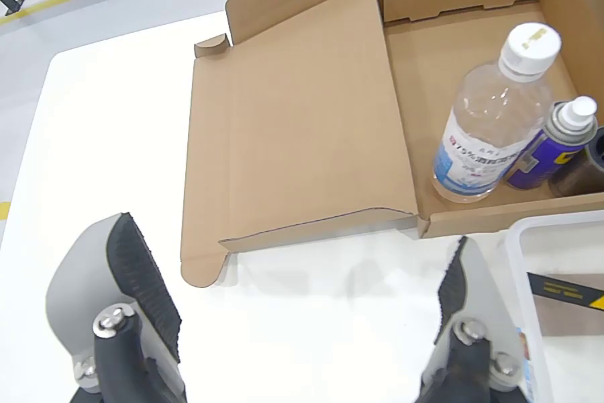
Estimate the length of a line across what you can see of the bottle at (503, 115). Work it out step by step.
True span ≈ 6.4 cm
Edge pixels: (458, 93), (536, 132)
Apparent span = sqrt((536 - 458)^2 + (132 - 93)^2) = 87 px
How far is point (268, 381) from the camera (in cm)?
33.3
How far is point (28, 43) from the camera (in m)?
1.877
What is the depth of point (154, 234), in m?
0.407
